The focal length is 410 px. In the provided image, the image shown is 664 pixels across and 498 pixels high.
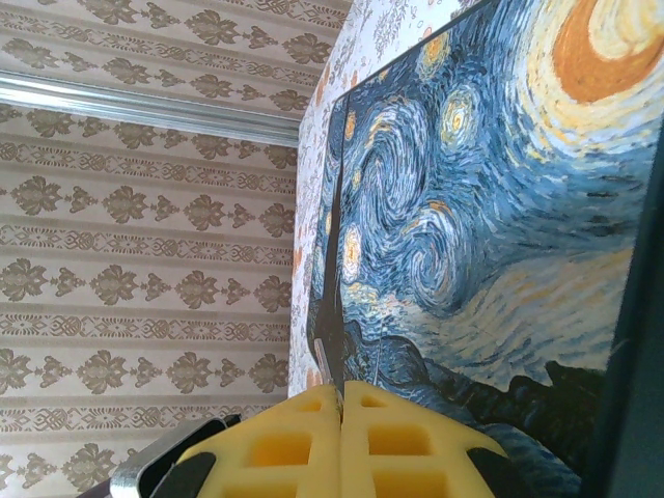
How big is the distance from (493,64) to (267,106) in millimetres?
702

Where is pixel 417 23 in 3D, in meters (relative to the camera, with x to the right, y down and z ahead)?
(0.060, -0.164, 0.292)

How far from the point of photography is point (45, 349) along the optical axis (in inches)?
24.96

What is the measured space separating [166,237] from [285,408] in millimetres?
707

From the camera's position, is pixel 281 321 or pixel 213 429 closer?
pixel 213 429

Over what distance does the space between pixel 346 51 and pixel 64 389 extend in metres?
0.65

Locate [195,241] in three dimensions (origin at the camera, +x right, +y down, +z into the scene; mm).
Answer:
(-253, -14, 733)

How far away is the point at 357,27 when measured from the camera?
437 mm

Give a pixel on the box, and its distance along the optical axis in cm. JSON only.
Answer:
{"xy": [488, 208], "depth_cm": 10.9}

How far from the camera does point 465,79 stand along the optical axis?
0.12 meters

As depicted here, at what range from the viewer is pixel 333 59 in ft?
1.74

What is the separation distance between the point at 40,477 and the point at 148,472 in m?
0.64

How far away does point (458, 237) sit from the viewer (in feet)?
0.39

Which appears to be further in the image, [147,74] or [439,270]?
[147,74]

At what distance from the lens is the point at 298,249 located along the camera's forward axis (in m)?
0.65

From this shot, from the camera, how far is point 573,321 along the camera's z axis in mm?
82

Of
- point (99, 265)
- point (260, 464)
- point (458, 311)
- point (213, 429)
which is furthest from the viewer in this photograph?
point (99, 265)

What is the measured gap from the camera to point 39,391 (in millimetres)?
621
